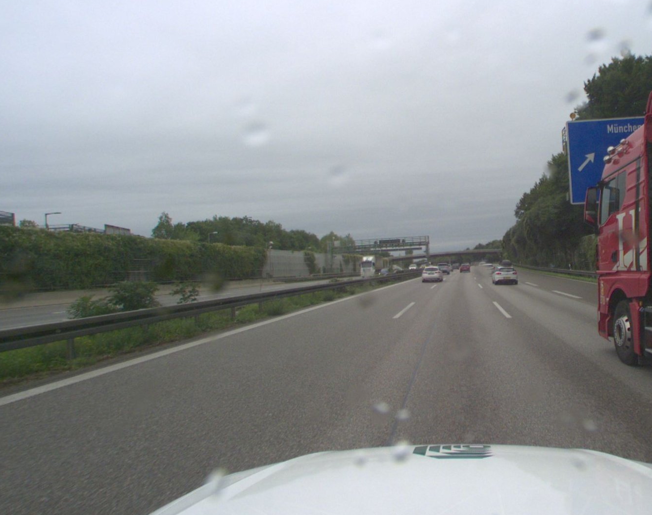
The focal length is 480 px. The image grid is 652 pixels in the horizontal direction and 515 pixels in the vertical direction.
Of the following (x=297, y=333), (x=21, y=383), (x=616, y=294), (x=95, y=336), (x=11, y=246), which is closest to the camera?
(x=616, y=294)

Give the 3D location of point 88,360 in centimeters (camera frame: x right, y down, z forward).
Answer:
(-375, 170, 913)

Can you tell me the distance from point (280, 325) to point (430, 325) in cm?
401

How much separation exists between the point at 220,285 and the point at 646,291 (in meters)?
50.5

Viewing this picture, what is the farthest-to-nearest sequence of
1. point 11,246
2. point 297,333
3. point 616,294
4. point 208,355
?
point 11,246 → point 297,333 → point 208,355 → point 616,294

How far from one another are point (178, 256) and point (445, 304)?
36.9 meters

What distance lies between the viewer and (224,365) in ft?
26.7

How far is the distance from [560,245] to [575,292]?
37.8 m

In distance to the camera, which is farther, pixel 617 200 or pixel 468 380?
pixel 617 200

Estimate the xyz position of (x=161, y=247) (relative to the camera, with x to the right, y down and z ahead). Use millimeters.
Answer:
(-13986, -822, 47808)

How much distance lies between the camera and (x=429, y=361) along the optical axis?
7.45m

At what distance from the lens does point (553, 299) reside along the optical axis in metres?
18.5

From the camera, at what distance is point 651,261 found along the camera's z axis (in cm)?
532

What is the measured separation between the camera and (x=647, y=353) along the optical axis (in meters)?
5.42

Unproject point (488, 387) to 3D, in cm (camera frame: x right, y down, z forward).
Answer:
(203, 162, 565)

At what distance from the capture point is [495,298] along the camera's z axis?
19939 mm

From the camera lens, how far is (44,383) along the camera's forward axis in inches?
308

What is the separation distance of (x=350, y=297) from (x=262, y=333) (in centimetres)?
1251

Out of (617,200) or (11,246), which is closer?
(617,200)

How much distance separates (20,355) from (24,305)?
87.2 feet

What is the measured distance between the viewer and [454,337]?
31.8 ft

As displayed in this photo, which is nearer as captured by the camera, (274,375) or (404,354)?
(274,375)

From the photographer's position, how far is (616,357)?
6.76 meters
